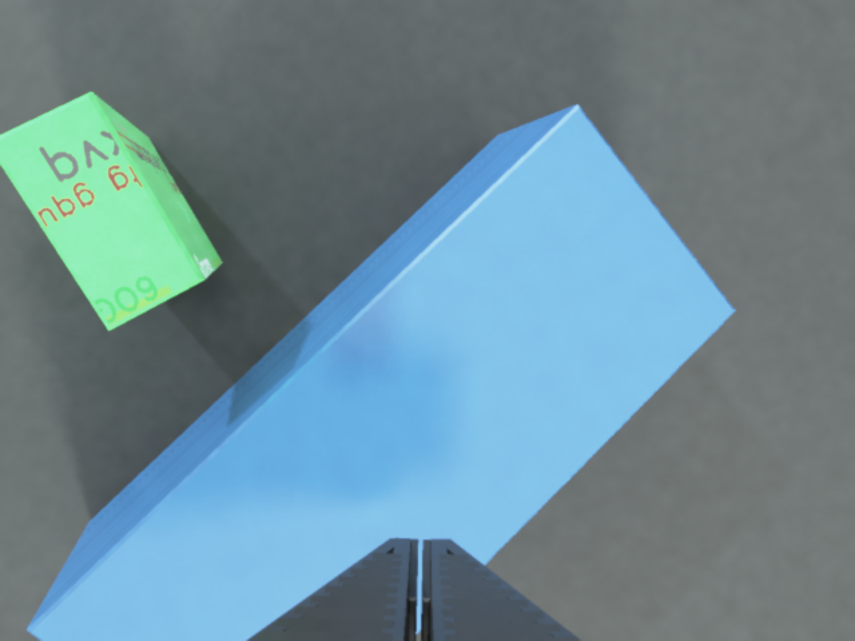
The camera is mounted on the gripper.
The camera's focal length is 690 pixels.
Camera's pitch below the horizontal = 75°
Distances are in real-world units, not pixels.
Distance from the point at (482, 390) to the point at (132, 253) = 8.0cm
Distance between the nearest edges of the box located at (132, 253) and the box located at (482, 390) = 2.7cm
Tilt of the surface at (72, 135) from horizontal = 0°
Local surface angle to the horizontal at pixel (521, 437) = 0°
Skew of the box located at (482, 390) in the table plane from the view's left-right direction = 43°
